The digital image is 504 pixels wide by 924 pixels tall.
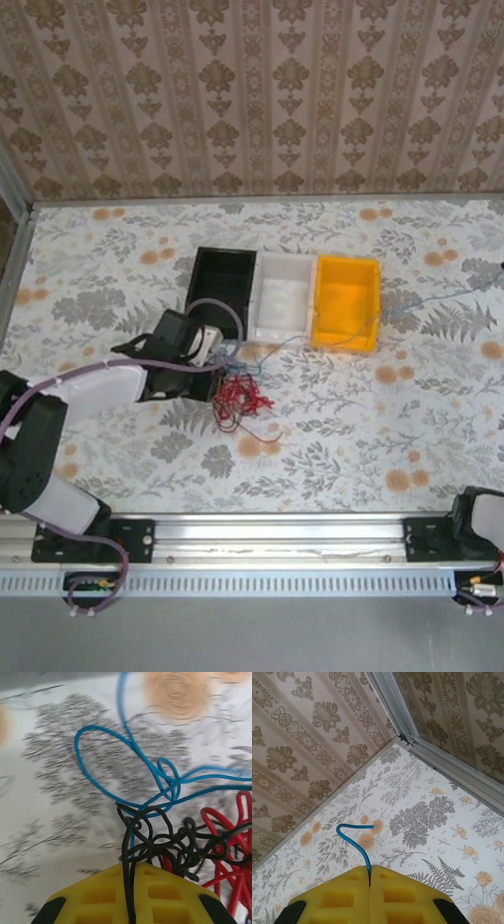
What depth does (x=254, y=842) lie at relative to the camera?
0.542 meters

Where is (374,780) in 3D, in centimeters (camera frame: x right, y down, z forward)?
(-0.8, -4.3, 50.8)

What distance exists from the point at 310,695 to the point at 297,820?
33.2 cm

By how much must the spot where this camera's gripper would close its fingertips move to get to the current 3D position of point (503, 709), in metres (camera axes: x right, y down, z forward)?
(0.161, -0.146, 0.169)

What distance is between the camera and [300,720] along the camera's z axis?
429 millimetres

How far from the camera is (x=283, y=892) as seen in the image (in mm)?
465

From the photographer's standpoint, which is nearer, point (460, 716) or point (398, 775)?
point (460, 716)

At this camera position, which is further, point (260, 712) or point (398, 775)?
point (398, 775)

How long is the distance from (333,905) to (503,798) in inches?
14.43

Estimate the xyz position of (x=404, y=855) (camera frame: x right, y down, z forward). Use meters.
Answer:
(0.049, 0.105, 0.379)

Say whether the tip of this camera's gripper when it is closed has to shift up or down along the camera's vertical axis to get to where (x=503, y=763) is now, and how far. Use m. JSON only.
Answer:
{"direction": "up", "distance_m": 0.094}

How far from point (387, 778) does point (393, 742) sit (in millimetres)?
130

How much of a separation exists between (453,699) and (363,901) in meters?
0.349

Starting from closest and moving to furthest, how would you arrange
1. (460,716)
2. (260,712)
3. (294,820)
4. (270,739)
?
(460,716)
(260,712)
(270,739)
(294,820)

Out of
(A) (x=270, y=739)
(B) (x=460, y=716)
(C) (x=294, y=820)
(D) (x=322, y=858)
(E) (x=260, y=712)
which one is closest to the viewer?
(B) (x=460, y=716)

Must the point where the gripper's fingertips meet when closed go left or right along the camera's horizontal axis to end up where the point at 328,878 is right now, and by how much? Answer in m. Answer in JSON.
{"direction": "left", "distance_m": 0.101}

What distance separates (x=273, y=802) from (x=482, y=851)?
47.0 centimetres

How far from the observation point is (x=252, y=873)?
1.806 ft

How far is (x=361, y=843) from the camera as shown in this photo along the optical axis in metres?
0.436

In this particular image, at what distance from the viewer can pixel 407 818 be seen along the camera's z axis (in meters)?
0.415

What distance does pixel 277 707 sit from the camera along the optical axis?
15.53 inches

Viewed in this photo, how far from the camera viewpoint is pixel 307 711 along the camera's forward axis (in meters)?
0.427

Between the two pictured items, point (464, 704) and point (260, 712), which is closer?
point (464, 704)

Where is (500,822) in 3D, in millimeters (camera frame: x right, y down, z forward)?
(195, 39, 336)

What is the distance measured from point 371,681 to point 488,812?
0.361 metres

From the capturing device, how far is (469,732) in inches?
14.36

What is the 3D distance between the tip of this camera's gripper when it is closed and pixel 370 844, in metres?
0.336
